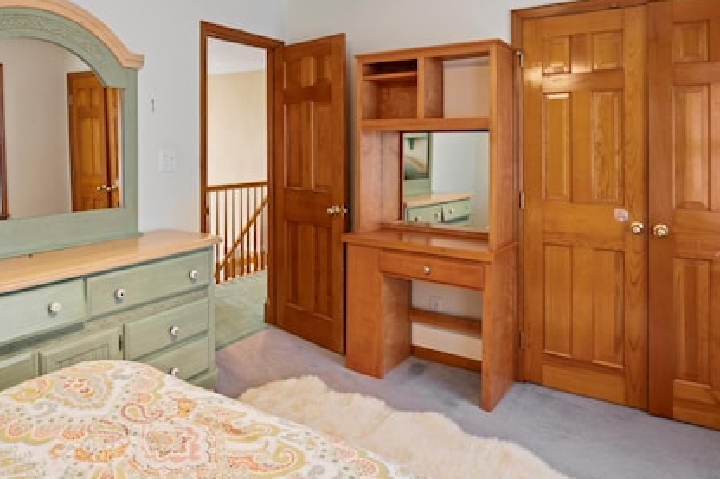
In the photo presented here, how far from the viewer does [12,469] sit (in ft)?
3.50

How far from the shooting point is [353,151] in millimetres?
3683

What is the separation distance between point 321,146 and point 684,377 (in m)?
2.44

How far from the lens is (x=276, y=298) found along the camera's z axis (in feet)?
13.5

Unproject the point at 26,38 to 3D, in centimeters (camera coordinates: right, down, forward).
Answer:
(-156, -94, 232)

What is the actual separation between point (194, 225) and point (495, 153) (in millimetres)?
1884

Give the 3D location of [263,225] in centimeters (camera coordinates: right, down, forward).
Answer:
(-119, -18, 646)

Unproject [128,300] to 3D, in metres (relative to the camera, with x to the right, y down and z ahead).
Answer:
(-1.06, 0.27, 2.39)

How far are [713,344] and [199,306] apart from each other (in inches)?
101

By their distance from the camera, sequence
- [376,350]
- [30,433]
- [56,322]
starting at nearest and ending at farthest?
1. [30,433]
2. [56,322]
3. [376,350]

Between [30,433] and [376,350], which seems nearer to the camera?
[30,433]

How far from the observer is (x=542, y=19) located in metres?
2.99

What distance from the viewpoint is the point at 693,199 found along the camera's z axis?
2739 millimetres

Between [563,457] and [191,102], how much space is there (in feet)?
9.02

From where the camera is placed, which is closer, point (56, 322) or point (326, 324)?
point (56, 322)

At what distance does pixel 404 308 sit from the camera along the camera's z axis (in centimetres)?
354

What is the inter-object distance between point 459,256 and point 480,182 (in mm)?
537

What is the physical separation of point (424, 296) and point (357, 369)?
2.17 feet

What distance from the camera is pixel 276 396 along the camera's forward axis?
9.76 ft

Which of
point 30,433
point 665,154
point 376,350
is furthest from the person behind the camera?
point 376,350

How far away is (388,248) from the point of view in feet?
10.2

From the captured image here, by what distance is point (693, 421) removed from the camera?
9.32 ft

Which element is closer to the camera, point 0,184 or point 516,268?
point 0,184
